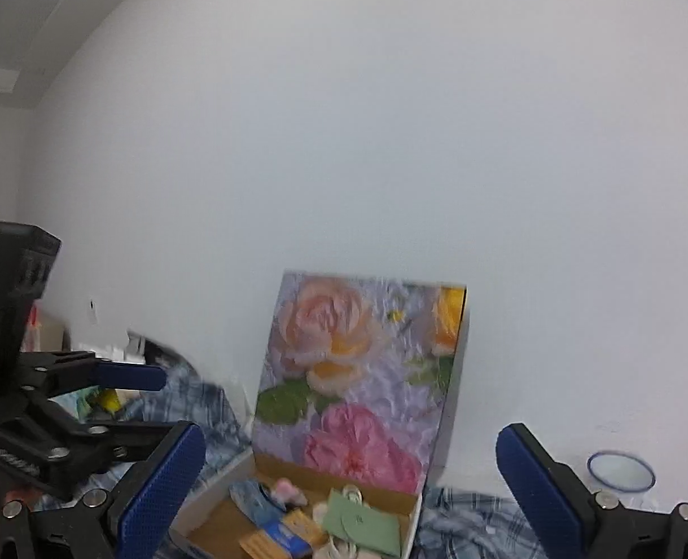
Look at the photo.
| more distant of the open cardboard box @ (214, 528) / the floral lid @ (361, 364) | The floral lid. |
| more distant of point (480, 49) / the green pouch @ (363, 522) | Point (480, 49). |
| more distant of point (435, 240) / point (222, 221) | Point (222, 221). |
